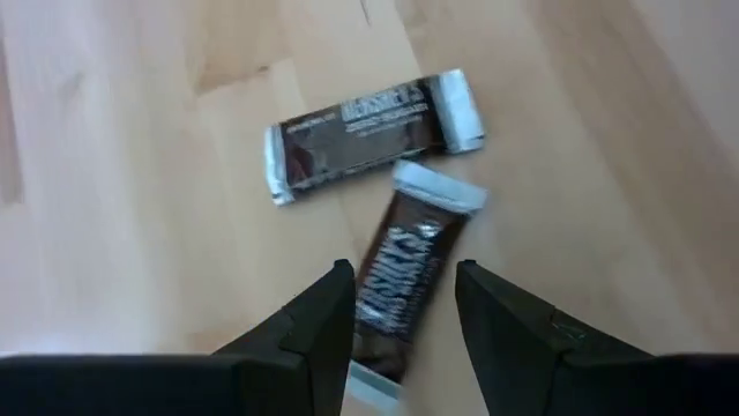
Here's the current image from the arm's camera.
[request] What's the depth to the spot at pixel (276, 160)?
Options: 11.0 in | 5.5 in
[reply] 5.5 in
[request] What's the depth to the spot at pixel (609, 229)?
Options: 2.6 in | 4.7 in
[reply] 4.7 in
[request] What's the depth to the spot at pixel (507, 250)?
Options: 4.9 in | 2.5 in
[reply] 4.9 in
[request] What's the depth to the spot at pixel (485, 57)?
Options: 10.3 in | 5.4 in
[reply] 5.4 in
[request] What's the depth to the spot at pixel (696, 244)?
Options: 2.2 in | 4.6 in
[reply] 4.6 in
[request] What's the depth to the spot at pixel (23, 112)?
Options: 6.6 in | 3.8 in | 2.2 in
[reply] 6.6 in
